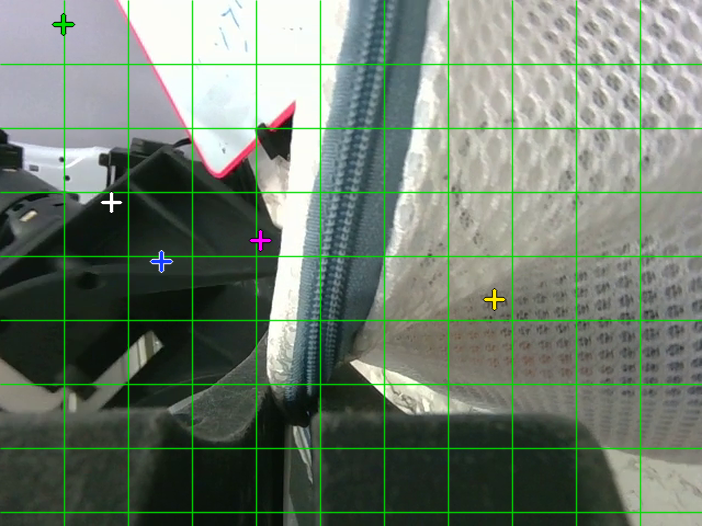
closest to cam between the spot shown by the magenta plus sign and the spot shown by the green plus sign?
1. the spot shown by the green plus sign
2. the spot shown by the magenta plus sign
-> 2. the spot shown by the magenta plus sign
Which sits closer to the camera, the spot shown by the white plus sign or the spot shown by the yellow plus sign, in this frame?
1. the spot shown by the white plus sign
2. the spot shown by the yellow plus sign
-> 2. the spot shown by the yellow plus sign
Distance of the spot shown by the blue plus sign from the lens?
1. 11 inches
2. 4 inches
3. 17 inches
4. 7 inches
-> 4. 7 inches
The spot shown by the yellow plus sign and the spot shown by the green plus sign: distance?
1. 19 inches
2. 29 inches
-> 2. 29 inches
